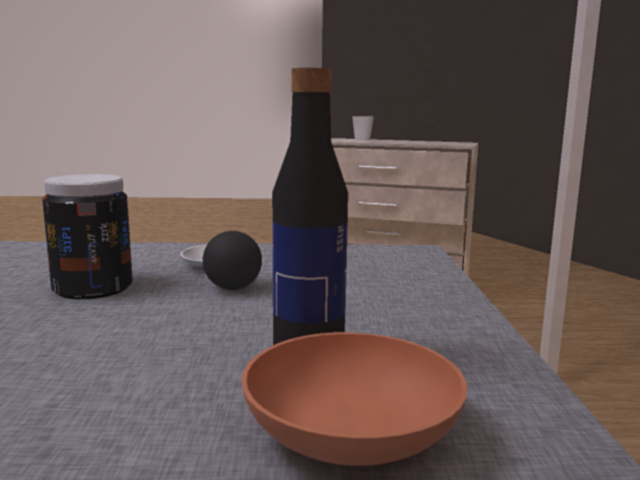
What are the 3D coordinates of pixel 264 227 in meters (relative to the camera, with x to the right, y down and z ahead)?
(-0.379, -0.085, 3.907)

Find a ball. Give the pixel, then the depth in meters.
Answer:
(232, 260), 0.612 meters

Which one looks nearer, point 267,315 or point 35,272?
point 267,315

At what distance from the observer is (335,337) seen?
0.427 meters

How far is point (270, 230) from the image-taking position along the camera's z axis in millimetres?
3817

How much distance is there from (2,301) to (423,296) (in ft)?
1.472

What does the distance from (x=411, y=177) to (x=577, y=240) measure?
1.552 metres

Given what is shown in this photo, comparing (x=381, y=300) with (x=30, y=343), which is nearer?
(x=30, y=343)

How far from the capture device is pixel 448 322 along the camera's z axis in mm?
559

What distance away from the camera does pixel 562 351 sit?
6.498ft

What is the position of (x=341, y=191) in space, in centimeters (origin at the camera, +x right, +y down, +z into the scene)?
(1.6, -3.7, 43.4)

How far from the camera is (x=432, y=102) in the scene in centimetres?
409.4

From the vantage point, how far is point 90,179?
0.607 m

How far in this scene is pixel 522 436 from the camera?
1.203 feet

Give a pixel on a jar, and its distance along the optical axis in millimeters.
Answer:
(87, 235), 590 millimeters

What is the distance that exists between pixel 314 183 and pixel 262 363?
0.135 m

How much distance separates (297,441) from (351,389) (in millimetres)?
110

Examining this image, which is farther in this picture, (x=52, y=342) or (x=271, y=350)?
(x=52, y=342)

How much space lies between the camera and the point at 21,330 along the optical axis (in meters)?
0.525
